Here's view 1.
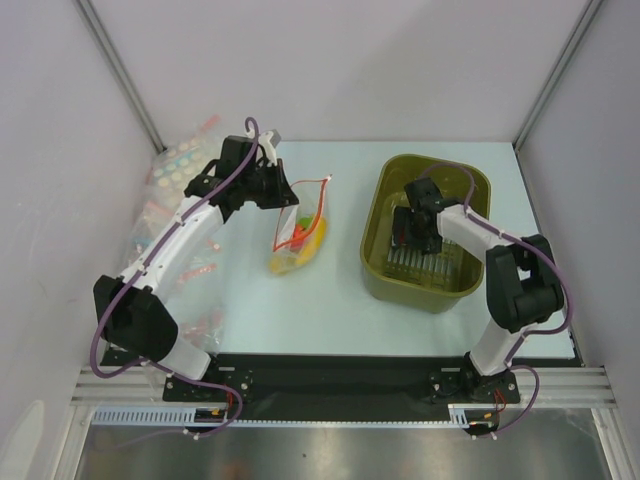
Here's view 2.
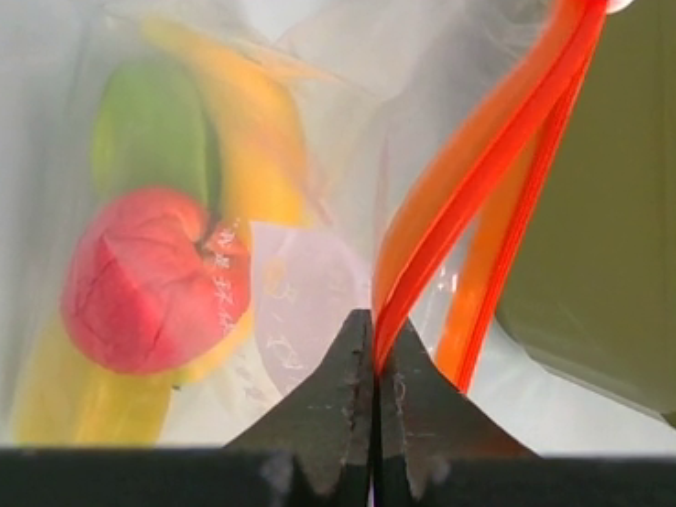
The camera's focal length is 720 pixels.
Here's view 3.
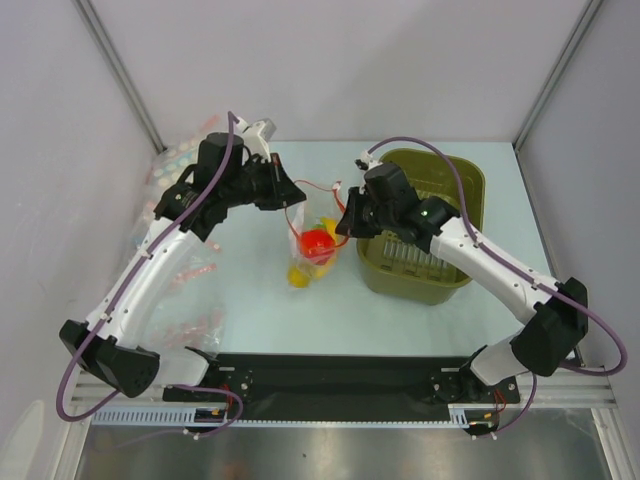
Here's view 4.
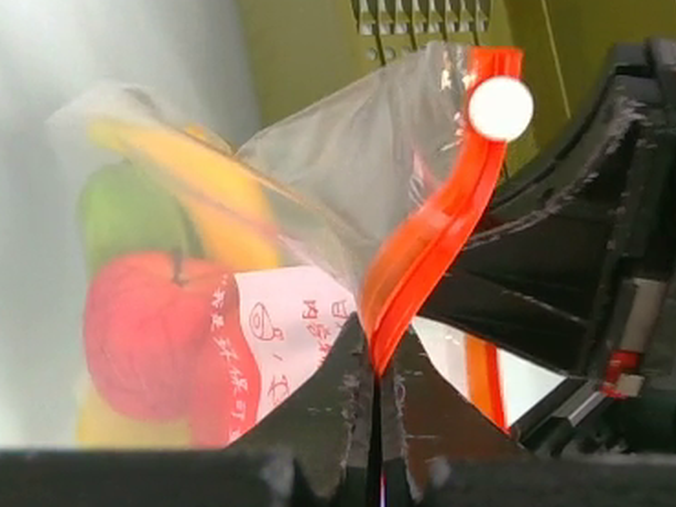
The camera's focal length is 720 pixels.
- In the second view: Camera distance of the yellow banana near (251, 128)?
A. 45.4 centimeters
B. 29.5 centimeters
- B
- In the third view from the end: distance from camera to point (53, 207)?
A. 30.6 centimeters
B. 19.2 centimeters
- A
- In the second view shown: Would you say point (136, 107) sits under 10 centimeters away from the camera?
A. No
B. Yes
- A
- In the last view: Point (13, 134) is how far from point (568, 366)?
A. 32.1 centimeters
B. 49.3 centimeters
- A
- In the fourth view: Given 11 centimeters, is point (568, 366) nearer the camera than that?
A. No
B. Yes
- A
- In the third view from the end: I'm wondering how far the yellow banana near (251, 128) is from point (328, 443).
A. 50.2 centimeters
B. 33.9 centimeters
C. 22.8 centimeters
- C
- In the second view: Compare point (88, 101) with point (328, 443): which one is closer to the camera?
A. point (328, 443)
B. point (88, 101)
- A
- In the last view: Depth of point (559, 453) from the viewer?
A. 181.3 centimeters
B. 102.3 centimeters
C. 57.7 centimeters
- C
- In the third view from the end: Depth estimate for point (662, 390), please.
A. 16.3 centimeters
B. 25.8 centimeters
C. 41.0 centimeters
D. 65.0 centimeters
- B
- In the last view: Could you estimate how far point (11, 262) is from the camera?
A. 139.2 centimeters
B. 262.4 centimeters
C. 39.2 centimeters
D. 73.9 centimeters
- C
